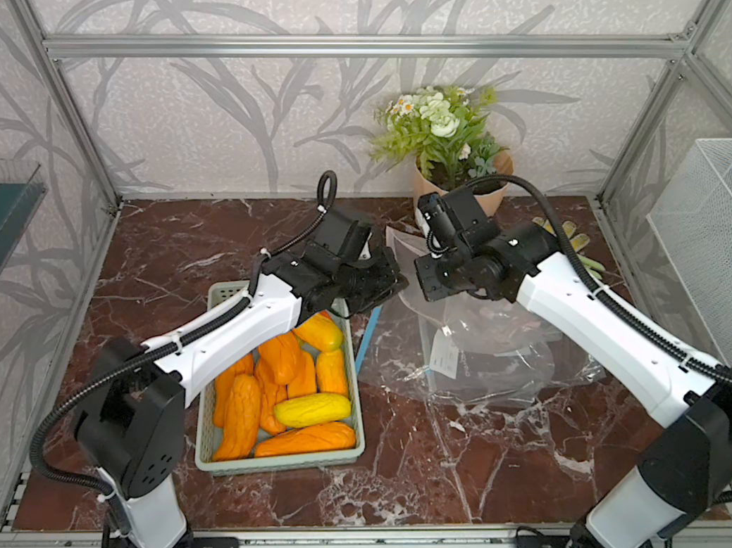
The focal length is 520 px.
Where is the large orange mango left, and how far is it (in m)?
(242, 416), 0.809 m
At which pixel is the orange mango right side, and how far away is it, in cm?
(332, 364), 90.7 cm
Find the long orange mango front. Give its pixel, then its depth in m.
(314, 437), 0.820 m
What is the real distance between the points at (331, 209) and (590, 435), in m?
0.61
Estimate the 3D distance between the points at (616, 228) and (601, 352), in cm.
85.2
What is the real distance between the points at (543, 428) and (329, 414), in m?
0.37
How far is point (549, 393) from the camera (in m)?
0.92
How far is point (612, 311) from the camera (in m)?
0.49
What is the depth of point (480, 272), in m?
0.57
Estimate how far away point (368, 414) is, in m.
0.90
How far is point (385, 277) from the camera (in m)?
0.74
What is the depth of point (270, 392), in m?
0.87
